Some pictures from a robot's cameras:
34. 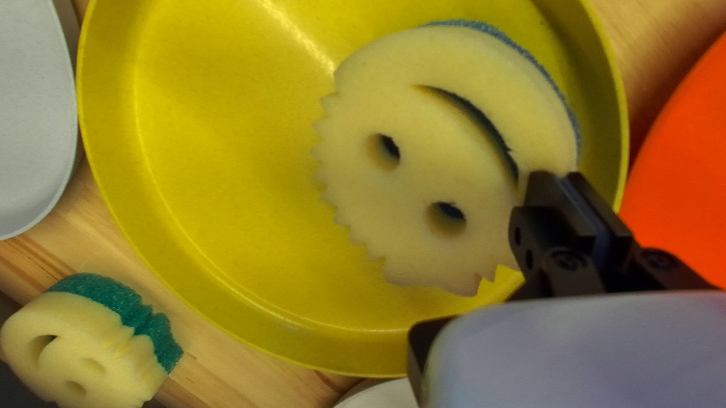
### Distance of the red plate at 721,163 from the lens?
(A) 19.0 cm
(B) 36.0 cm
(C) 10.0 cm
A

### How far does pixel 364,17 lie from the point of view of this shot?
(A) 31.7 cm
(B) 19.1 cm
B

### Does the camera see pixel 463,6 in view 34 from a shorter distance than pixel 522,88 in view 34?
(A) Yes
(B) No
B

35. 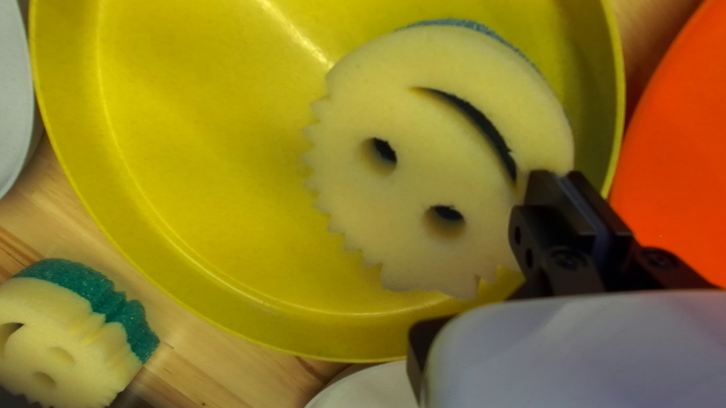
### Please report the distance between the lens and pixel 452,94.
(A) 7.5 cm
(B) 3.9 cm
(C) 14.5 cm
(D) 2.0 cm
C

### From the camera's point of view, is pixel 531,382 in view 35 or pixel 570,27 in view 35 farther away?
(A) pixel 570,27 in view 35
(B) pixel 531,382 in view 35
A

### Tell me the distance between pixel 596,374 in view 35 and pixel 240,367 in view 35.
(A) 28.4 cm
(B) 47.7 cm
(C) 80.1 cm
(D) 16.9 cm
A

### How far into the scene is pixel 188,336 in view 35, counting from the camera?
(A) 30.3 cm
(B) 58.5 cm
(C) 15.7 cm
A

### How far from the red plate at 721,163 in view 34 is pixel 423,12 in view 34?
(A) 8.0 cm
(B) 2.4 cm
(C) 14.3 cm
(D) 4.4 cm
C

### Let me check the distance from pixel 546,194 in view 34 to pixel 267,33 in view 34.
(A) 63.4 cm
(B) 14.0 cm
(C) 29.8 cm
B

